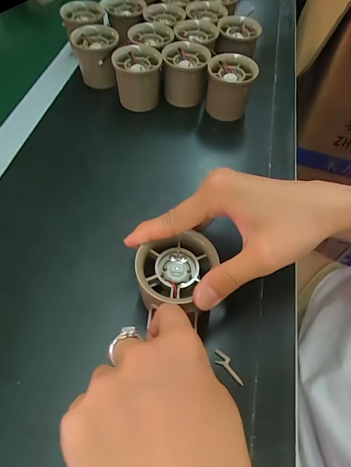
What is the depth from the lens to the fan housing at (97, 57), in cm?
37.5
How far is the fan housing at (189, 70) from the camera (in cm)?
36.5
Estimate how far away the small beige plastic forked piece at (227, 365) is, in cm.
21.7
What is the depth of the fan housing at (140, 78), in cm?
35.6
